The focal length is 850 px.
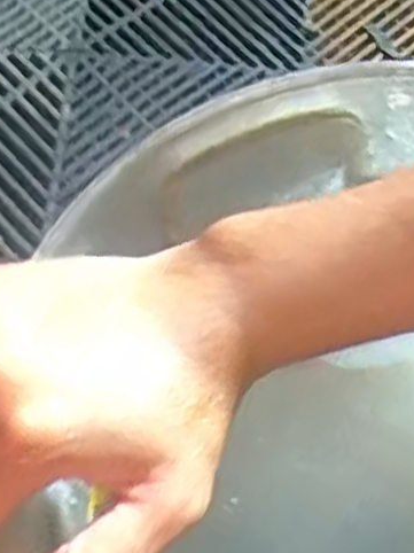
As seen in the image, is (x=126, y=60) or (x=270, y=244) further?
(x=126, y=60)

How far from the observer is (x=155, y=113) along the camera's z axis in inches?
28.41

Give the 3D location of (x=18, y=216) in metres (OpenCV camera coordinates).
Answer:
(-0.145, -0.046, 0.694)

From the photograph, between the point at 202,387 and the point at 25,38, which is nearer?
the point at 202,387

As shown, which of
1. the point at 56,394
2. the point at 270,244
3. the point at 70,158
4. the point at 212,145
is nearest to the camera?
the point at 56,394

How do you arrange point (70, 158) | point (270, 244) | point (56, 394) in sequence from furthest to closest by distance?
point (70, 158)
point (270, 244)
point (56, 394)

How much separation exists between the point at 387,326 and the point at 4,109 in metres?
0.524

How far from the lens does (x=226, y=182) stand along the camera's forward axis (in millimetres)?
376

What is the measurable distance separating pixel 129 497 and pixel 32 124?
0.508 metres

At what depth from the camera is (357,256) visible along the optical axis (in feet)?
0.905

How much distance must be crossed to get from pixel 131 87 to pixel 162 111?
0.035 meters

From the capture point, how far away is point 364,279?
0.903 feet

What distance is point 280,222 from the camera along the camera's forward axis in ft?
0.959

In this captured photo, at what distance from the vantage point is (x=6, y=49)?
2.471ft

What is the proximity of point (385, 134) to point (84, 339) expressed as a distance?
0.610ft

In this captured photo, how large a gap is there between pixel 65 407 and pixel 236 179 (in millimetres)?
156

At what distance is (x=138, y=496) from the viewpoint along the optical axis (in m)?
0.263

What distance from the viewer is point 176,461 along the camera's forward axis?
0.870ft

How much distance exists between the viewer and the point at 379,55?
753 millimetres

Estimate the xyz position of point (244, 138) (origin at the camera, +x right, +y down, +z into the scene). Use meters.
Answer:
(0.017, -0.058, 0.365)

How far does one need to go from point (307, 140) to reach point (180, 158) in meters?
0.061

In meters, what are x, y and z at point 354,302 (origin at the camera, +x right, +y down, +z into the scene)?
(0.049, 0.009, 0.278)

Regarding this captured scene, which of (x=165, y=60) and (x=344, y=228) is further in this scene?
(x=165, y=60)
